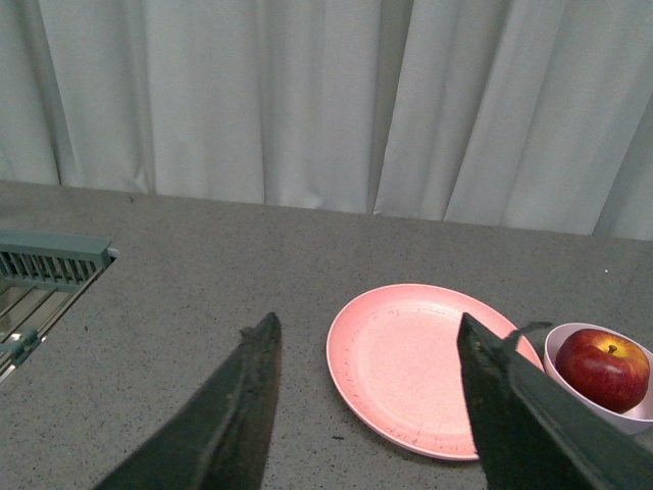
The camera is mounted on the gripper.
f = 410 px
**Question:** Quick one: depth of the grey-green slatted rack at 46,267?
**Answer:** 61.4 cm or so.

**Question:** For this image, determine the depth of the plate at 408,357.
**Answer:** 45.7 cm.

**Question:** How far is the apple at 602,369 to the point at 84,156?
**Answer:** 83.6 cm or so.

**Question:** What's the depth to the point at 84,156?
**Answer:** Roughly 73.7 cm from the viewpoint.

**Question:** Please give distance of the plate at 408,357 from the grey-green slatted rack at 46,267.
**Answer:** Roughly 55.0 cm in a straight line.

